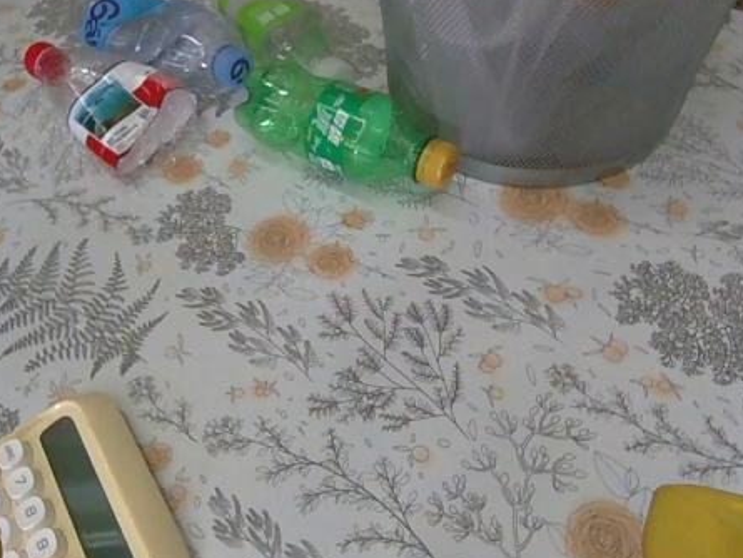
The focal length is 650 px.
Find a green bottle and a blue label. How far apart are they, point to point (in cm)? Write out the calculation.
Green bottle: pixel (339, 124), depth ≈ 42.0 cm
Blue label: pixel (129, 2), depth ≈ 55.1 cm
Gap across the image ≈ 22.0 cm
Depth gap = 55.1 - 42.0 = 13.1 cm
Straight-line distance = sqrt(gap across the image^2 + depth gap^2) = sqrt(22.0^2 + 13.1^2) = 25.6 cm
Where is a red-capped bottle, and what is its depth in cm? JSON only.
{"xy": [126, 111], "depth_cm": 48.5}
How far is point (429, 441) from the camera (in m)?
0.347
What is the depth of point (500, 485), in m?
0.329
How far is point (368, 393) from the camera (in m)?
0.368
